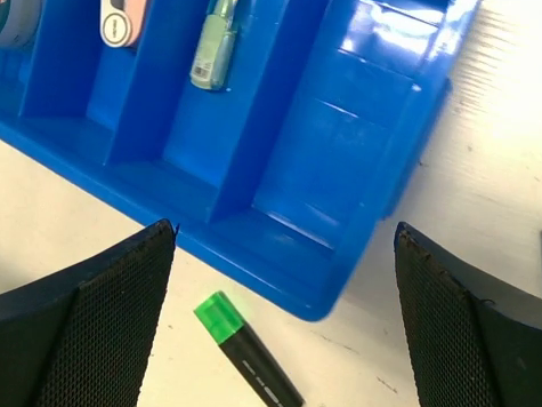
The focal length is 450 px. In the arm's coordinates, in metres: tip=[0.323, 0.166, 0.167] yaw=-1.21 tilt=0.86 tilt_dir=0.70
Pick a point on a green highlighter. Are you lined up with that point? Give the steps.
Green highlighter: at (247, 352)
Where the gripper would land if it went straight down: (375, 187)
Gap right in the picture ≈ -0.090 m
Gap up in the picture ≈ -0.124 m
Picture right, in the arm's axes = (cos(yaw), sin(yaw)) = (cos(-1.21), sin(-1.21)) = (0.353, -0.936)
Picture up, in the arm's axes = (-sin(yaw), cos(yaw)) = (0.936, 0.353)
Move = gap right × picture right + gap up × picture up = -0.090 × (0.353, -0.936) + (-0.124) × (0.936, 0.353) = (-0.148, 0.040) m
Target = tip + move = (0.323, 0.166) + (-0.148, 0.040) = (0.175, 0.206) m
Distance to move = √((-0.148)² + 0.040²) = 0.153 m
Lined up (within 0.02 m)? 0.153 ≥ 0.02, so no
